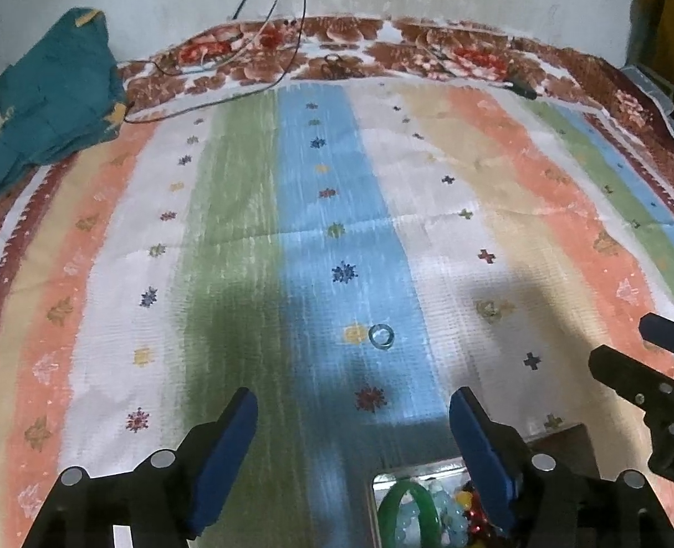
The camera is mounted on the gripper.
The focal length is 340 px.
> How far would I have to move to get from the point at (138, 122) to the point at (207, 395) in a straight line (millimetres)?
570 millimetres
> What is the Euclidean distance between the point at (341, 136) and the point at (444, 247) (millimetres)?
234 millimetres
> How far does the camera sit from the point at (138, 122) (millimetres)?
533 millimetres
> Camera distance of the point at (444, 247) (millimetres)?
322 millimetres
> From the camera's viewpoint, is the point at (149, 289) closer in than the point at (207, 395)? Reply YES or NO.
NO
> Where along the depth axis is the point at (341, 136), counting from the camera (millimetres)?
452 millimetres
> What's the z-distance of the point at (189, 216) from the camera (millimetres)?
358 millimetres
